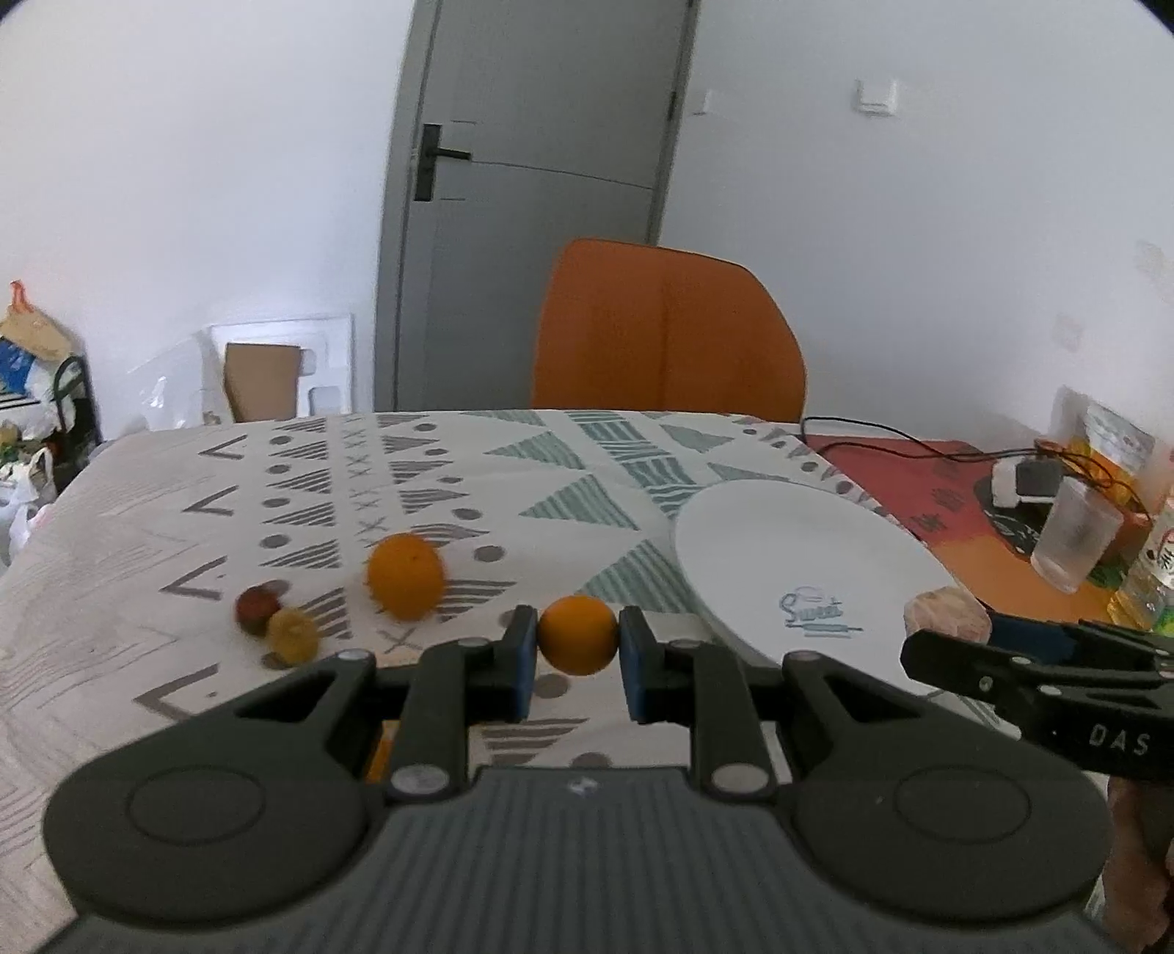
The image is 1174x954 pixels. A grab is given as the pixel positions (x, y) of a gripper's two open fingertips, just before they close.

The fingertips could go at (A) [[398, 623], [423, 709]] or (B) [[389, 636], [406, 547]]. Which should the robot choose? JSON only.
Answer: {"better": "B", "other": "misses"}

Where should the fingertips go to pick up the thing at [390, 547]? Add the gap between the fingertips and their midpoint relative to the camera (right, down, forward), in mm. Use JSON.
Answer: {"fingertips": [[336, 589], [478, 583]], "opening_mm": 77, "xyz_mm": [-92, 50, 274]}

